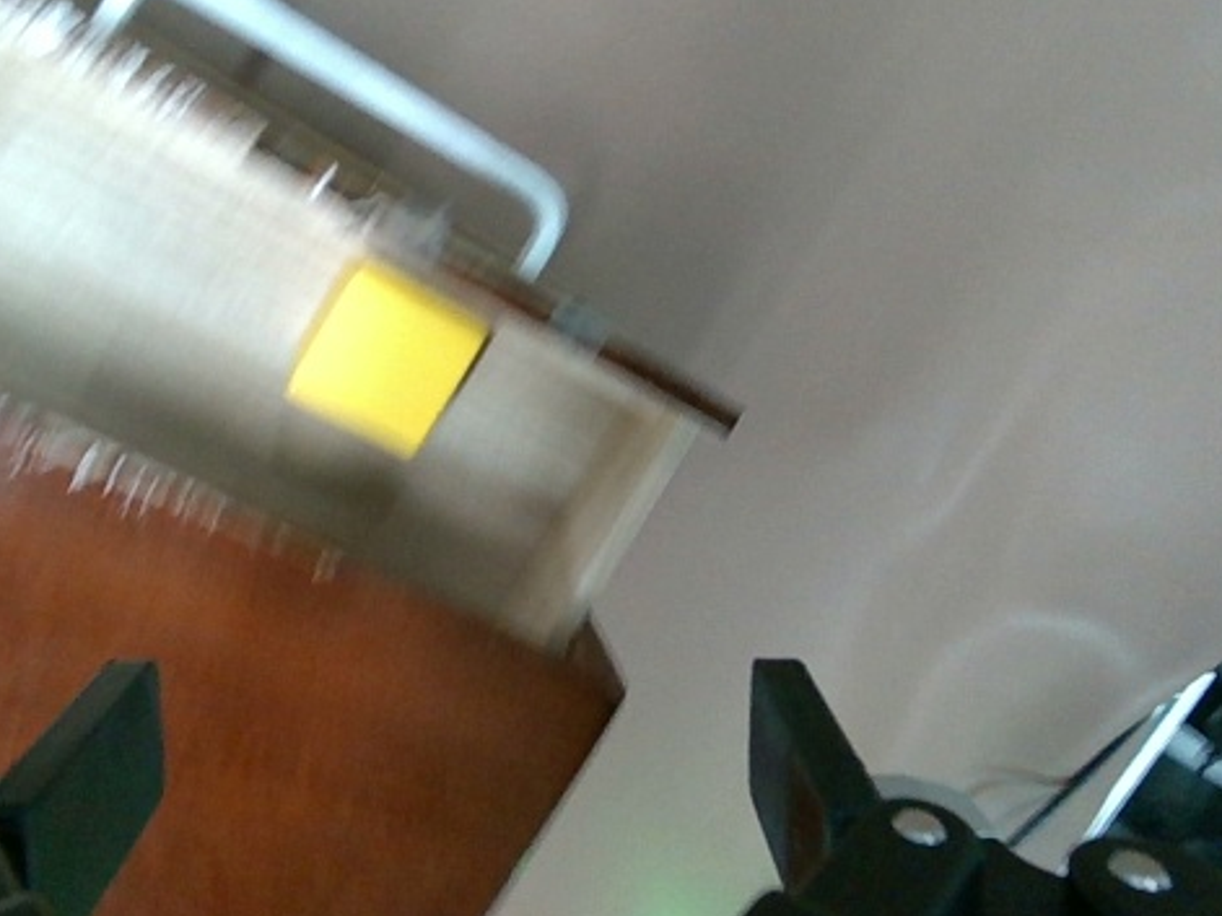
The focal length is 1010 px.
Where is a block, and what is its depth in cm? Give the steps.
Location: (385, 356)
Edges: (346, 429), (425, 286)
Apparent size = √((425 − 346)² + (429 − 286)²) = 163 px
Real size ≈ 5.7 cm
Distance = focal length × real size ÷ apparent size = 1010 × 5.7 ÷ 163 = 35.3 cm
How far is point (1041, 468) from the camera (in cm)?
59.7
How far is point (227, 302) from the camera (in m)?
0.365
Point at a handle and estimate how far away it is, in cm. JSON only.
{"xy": [354, 79], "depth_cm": 47.6}
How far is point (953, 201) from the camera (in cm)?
54.9
